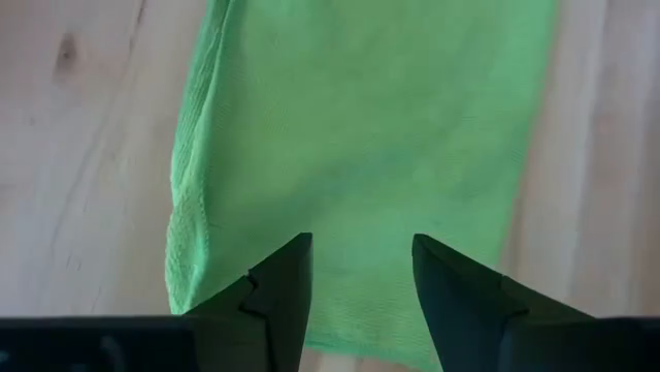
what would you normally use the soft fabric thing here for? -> wiping or drying things
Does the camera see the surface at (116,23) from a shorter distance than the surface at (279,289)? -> no
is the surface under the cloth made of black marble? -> no, it's light wood
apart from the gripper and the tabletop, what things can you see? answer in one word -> cloth
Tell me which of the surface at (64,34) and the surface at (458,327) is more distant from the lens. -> the surface at (64,34)
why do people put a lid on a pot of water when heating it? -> so it boils faster
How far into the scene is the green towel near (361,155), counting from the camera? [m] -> around 0.188 m
